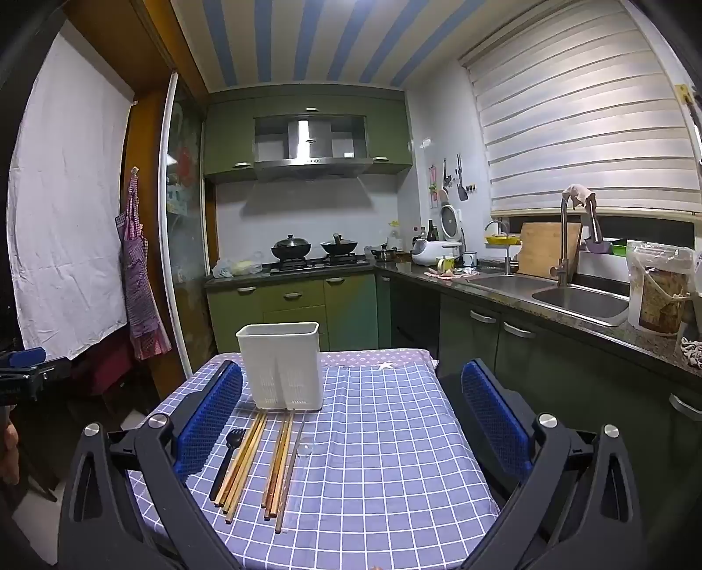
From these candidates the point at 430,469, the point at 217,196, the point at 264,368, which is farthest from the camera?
the point at 217,196

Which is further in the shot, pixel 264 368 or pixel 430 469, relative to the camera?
pixel 264 368

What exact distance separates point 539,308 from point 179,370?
1782 millimetres

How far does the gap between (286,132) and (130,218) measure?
1.69 meters

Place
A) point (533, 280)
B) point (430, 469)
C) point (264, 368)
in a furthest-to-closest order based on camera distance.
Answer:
point (533, 280), point (264, 368), point (430, 469)

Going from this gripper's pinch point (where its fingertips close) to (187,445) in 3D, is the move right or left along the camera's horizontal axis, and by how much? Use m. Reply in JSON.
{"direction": "left", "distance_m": 0.049}

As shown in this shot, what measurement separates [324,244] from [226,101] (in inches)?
61.55

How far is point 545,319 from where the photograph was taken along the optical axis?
1.995 feet

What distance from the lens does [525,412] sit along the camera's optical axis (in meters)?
0.07

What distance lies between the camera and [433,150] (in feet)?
6.47

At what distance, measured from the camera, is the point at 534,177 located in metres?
1.16

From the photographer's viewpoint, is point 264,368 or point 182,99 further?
point 182,99

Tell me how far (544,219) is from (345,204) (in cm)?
178.7

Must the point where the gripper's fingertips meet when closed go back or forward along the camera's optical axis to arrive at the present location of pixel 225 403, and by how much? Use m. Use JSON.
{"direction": "back", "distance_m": 0.039}

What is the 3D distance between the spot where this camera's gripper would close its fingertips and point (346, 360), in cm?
58.0

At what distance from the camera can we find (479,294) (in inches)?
36.15

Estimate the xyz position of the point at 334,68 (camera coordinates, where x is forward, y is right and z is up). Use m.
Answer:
(1.645, -0.114, 1.794)

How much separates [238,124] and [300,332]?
6.835 feet

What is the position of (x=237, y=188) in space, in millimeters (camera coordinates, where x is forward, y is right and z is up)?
(2228, -1022, 935)

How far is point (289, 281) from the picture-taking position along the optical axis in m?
1.95

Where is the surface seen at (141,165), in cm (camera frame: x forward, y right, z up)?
(109.0, -118.9, 71.6)

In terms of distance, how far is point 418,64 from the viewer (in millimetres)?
1576

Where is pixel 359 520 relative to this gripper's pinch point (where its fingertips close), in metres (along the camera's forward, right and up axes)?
(0.104, 0.012, -0.236)

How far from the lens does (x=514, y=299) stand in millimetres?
804

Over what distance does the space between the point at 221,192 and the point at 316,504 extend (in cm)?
253.6

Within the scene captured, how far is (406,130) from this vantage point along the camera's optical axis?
2.12 m

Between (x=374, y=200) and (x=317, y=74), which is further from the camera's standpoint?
(x=374, y=200)
